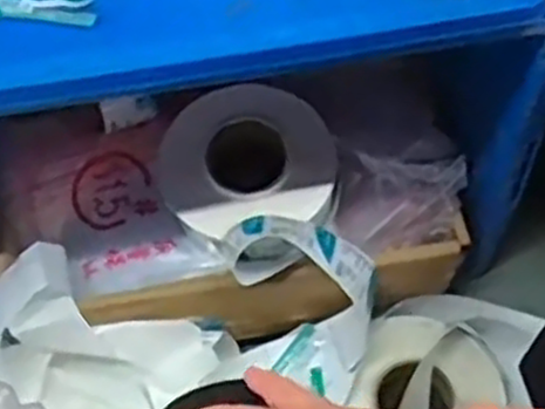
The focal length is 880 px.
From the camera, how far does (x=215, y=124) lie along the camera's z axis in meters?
0.912

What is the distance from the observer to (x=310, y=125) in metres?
0.925

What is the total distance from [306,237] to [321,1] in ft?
0.757

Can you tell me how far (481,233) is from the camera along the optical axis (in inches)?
39.44

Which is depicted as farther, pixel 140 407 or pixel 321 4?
pixel 140 407

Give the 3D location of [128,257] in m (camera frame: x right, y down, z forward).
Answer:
(-0.150, 0.056, 0.942)

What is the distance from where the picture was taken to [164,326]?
875 millimetres

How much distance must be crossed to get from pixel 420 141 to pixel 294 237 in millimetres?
212

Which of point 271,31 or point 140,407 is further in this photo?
point 140,407

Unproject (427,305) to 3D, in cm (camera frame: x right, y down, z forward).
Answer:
(18.2, 11.8, 102.0)

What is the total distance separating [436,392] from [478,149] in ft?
0.854

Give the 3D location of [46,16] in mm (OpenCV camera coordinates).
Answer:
(-167, -139, 680)

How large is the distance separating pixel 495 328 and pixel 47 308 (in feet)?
1.480

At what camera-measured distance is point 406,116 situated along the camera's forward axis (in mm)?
929

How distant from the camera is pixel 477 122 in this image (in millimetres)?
904

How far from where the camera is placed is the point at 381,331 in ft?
3.068

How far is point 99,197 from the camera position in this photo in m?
0.968

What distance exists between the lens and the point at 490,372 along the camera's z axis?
2.968 ft

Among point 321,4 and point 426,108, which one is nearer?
point 321,4

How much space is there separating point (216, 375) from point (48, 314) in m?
0.173

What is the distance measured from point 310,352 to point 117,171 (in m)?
0.286
